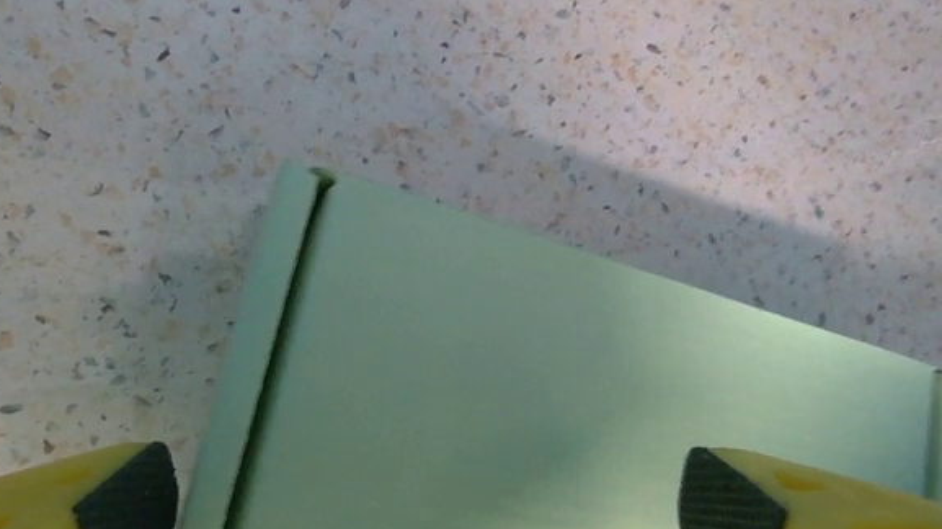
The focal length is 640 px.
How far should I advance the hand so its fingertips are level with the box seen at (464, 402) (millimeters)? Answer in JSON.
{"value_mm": 15}
